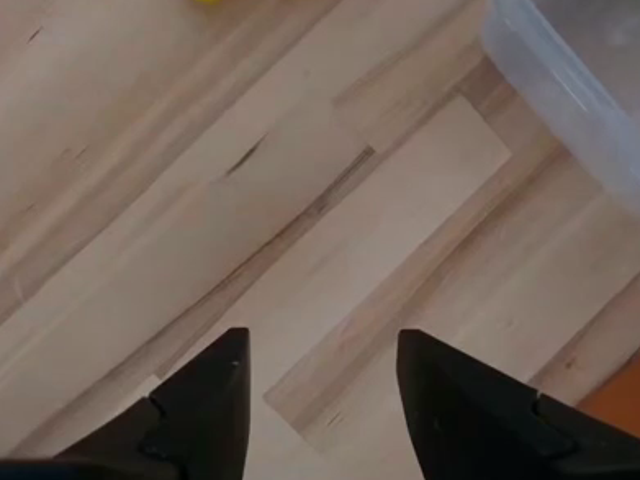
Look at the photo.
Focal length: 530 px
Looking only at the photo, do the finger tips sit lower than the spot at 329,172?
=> yes
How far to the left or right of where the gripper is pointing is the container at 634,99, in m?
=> right by 0.171 metres
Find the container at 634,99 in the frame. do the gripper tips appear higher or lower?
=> lower
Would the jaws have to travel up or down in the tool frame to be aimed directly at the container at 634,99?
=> up
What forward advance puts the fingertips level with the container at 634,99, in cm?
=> 18.5 centimetres
